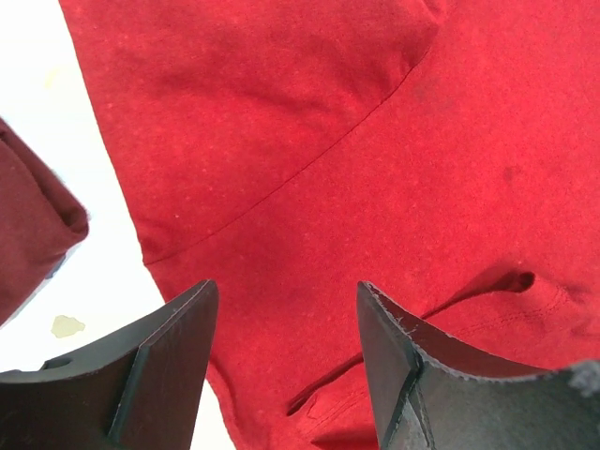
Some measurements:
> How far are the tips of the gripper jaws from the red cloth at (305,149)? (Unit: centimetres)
about 8.3cm
